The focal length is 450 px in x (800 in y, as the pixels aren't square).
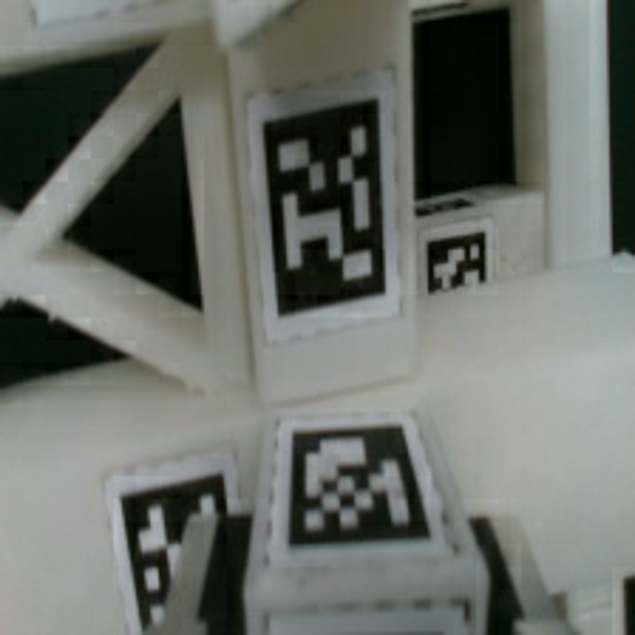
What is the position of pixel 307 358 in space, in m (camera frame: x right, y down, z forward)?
(-0.003, 0.005, 0.082)

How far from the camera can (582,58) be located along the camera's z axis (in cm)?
12.6

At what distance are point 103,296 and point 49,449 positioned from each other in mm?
20

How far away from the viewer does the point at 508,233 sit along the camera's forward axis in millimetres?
134

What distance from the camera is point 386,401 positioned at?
0.267ft

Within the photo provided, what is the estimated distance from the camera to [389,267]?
84 mm

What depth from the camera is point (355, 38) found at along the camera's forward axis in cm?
7.3

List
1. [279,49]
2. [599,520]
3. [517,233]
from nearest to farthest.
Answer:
[279,49], [599,520], [517,233]

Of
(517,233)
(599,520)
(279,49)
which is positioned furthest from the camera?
(517,233)

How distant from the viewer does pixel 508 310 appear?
10.3 cm

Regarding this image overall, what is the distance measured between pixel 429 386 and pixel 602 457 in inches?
1.67

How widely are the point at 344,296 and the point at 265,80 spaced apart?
0.085 ft

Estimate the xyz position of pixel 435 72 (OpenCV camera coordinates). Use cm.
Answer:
(4.0, -4.8, 16.0)

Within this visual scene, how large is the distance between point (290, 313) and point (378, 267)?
1.7 cm

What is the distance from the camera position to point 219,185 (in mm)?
86

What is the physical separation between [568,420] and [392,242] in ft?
0.145

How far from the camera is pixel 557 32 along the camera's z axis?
0.413 ft

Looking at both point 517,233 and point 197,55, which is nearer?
point 197,55

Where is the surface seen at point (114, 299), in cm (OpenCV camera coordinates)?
(-4.2, -0.2, 9.1)

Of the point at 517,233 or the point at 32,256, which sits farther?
the point at 517,233

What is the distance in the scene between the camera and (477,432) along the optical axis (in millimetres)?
89

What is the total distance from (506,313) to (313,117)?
0.055 meters
